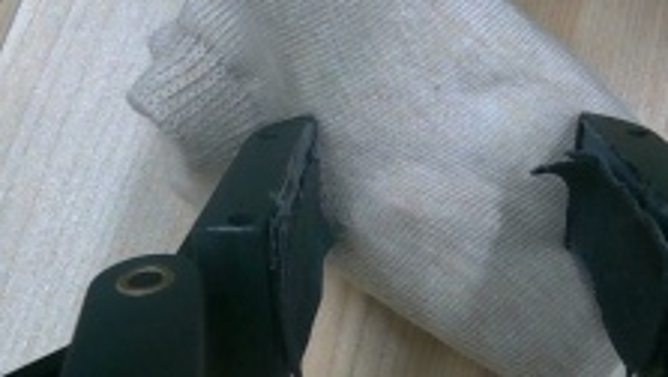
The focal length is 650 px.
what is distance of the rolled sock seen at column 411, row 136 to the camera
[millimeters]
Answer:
98 millimetres
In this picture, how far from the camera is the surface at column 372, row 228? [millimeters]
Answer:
99 millimetres
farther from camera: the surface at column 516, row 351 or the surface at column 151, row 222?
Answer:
the surface at column 151, row 222
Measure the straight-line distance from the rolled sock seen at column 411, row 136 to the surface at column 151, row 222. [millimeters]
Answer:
56 millimetres
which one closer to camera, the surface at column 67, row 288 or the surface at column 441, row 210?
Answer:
the surface at column 441, row 210
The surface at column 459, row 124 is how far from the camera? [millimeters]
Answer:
96 millimetres
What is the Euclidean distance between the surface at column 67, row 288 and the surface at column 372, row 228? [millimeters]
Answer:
62 millimetres
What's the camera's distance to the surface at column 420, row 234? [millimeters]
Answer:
103 millimetres
